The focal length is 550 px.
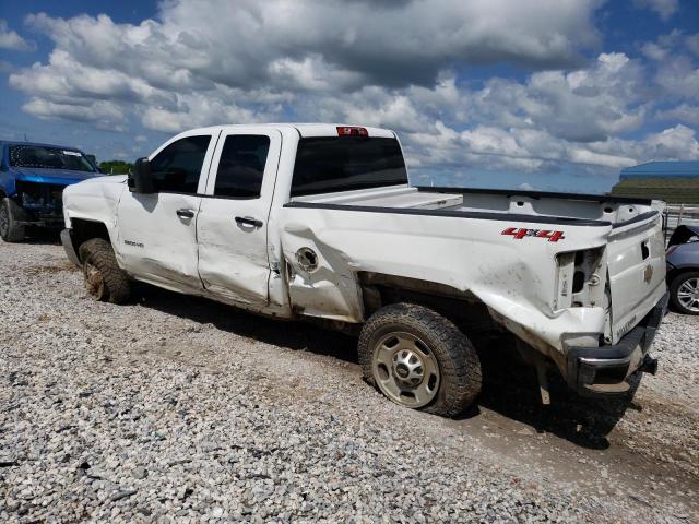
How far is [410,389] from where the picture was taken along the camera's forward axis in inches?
152

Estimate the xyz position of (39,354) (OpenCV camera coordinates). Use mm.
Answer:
(-2561, 763, 4535)

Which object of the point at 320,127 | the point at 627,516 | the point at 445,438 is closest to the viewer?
the point at 627,516

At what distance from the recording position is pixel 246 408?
3.72 m

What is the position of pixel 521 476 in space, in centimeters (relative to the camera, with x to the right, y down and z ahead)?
(98, 123, 313)

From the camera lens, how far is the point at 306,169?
4527 mm

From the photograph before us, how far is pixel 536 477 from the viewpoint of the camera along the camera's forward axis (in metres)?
3.14

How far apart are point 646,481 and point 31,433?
3625 millimetres

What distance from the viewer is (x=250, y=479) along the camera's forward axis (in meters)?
2.92

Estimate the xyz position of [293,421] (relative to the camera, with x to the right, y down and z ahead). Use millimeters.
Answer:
(-366, 1042, 3570)

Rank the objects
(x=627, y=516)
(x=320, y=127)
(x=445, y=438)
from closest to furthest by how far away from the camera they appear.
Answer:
(x=627, y=516), (x=445, y=438), (x=320, y=127)

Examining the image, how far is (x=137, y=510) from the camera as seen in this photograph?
8.71 feet

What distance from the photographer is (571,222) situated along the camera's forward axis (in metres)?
3.05

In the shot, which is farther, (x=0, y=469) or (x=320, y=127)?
(x=320, y=127)

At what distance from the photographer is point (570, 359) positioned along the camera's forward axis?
307cm

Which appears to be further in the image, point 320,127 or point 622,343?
point 320,127

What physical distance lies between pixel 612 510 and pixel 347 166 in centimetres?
331

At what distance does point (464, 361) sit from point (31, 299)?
5123 millimetres

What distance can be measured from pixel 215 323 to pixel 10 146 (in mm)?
7921

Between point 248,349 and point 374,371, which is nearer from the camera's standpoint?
point 374,371

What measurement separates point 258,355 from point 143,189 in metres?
1.89

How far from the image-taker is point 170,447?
3.20 m

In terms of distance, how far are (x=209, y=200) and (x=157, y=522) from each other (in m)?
2.83
